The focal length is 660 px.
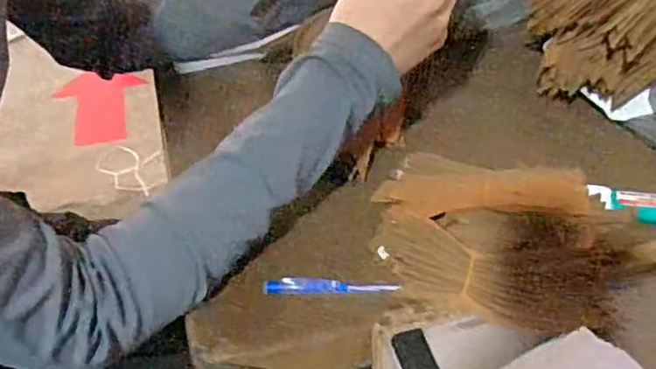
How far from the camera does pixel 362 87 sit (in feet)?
1.447

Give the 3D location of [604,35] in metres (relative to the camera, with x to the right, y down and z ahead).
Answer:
(0.221, -0.119, 0.527)

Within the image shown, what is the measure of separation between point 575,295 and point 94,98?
181.2 cm

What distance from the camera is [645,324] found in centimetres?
38.9

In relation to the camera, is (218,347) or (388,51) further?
(388,51)

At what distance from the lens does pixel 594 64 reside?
53.1 centimetres

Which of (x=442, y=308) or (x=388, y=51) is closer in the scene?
(x=442, y=308)

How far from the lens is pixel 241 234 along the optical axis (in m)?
0.415

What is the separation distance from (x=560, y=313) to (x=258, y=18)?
0.362 meters

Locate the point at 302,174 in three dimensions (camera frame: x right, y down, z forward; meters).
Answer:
(-0.017, -0.007, 0.432)

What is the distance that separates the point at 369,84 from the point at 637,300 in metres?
0.215

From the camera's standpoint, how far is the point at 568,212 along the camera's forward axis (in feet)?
1.338

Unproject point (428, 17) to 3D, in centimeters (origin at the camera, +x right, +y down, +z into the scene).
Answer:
(6.7, -11.2, 44.1)

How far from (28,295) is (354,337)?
0.194m

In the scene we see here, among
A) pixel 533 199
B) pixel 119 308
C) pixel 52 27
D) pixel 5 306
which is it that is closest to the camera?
pixel 5 306

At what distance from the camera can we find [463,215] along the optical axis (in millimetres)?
435

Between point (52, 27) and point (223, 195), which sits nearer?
point (223, 195)

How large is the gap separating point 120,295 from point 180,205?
0.062 m

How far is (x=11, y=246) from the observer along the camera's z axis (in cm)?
34.2

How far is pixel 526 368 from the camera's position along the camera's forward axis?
1.179 ft

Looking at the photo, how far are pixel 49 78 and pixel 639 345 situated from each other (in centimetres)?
228.8

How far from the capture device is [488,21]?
66.3 centimetres

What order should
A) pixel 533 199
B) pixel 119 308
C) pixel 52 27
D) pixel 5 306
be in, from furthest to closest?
pixel 52 27 → pixel 533 199 → pixel 119 308 → pixel 5 306
